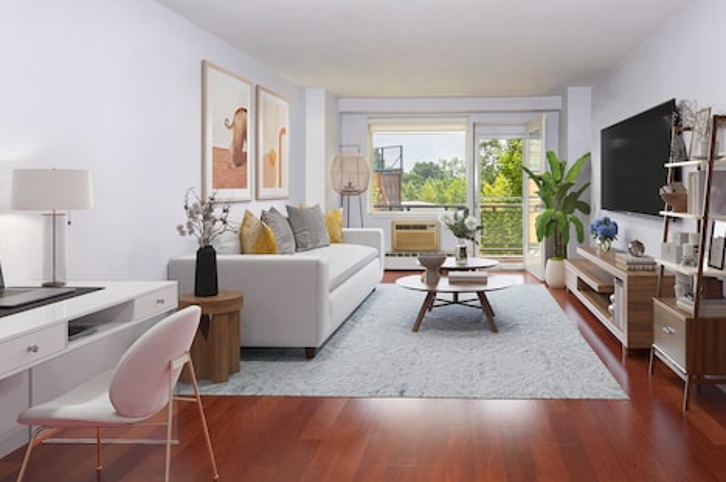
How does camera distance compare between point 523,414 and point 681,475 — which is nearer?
point 681,475

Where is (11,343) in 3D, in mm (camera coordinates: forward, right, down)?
(2094, -1100, 319)

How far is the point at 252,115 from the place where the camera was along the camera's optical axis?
6107mm

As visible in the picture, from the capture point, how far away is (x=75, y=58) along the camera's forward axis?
3.50 m

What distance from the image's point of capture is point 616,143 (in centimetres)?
601

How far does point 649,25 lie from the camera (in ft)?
15.4

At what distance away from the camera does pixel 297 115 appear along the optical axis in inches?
306

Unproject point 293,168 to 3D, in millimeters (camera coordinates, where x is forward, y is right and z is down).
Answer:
(7643, -814, -873)

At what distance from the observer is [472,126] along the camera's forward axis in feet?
29.4

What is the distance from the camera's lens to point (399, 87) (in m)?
7.80

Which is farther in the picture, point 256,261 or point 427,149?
point 427,149

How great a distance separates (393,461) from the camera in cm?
277

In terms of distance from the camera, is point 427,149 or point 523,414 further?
point 427,149

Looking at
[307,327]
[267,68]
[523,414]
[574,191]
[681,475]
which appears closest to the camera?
[681,475]

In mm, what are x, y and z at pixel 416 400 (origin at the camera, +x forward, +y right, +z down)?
(3547, 300, 882)

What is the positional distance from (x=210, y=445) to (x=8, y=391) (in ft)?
3.43

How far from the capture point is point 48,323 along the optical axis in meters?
2.29

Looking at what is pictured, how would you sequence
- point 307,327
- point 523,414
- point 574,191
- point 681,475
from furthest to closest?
point 574,191 > point 307,327 > point 523,414 > point 681,475

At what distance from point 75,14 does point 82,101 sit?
0.46m

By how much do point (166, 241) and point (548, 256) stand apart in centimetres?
508

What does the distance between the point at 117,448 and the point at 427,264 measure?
305 cm

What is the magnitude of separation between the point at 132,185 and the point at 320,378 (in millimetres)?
1682

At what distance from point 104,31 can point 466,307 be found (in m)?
3.94
